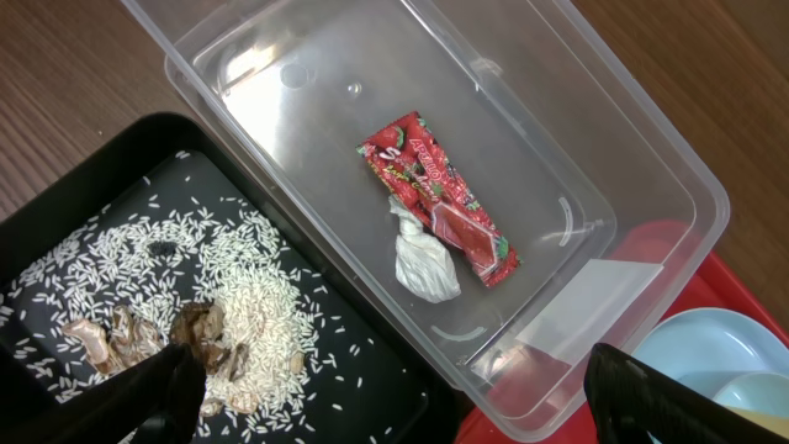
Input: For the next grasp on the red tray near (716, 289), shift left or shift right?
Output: right
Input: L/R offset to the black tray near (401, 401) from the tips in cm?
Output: right: 0.4 cm
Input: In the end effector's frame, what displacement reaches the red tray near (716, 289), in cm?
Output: right: 27.3 cm, down: 12.7 cm and forward: 20.7 cm
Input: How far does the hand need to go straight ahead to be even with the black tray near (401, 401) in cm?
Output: 12.5 cm
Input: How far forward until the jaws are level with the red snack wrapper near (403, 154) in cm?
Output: 20.3 cm
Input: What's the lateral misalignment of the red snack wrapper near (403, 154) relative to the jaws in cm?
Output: right: 0.6 cm
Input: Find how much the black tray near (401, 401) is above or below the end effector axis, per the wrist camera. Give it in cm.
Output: down: 16.3 cm
